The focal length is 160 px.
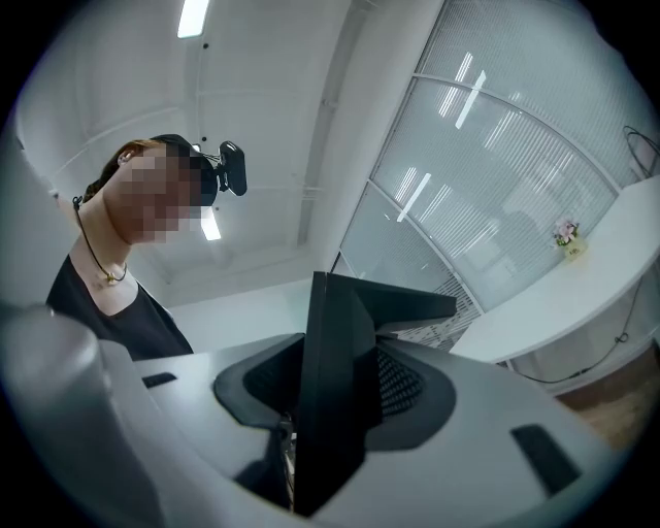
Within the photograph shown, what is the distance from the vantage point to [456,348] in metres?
0.736

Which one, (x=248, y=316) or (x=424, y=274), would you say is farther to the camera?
(x=248, y=316)

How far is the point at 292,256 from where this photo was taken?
3.308 metres

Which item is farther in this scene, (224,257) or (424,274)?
(224,257)

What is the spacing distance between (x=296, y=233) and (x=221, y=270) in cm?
170.4

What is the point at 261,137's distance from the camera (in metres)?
1.564

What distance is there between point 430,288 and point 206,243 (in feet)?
10.713

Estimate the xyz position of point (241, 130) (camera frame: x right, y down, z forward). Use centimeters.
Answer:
(-108.5, -157.6, 139.2)

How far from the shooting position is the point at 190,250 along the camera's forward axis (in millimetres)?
2206

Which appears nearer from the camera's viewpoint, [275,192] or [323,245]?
[275,192]

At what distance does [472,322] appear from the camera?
81.5 cm

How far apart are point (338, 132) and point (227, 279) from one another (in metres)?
3.123

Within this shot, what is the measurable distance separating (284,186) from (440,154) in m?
2.083

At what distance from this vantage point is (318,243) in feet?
9.794

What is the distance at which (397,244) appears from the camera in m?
1.369

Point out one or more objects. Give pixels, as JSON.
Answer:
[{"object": "telephone", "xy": [334, 361]}]

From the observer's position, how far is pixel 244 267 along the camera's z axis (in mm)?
2943

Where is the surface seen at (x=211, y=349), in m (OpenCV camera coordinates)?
(-1.904, 1.399, 1.917)
